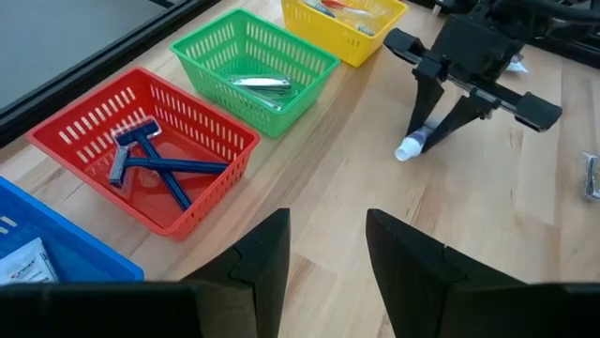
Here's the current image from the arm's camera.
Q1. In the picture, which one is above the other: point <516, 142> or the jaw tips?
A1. point <516, 142>

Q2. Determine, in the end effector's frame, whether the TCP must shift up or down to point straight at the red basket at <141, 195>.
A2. down

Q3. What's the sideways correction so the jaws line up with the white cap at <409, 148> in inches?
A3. 4.0 inches right

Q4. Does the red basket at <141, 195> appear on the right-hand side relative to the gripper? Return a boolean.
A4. false

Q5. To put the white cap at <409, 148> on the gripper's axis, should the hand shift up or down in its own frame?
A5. down

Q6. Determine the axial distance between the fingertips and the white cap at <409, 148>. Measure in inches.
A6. 8.5 inches

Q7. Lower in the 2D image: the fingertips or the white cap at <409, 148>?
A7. the fingertips

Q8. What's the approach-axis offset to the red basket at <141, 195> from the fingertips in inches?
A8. 6.1 inches

